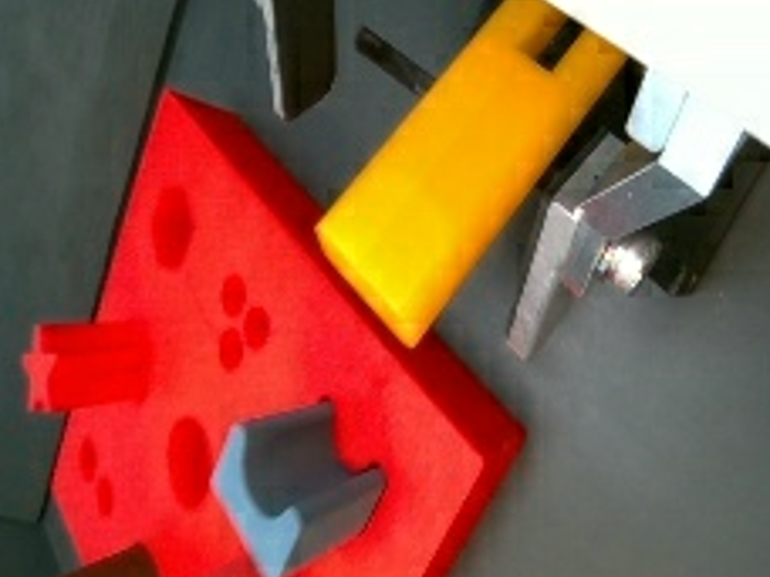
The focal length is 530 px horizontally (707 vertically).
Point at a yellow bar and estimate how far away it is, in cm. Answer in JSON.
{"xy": [430, 204], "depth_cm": 15.2}
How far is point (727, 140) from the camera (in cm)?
8.3
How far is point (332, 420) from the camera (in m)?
0.22
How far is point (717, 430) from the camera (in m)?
0.19
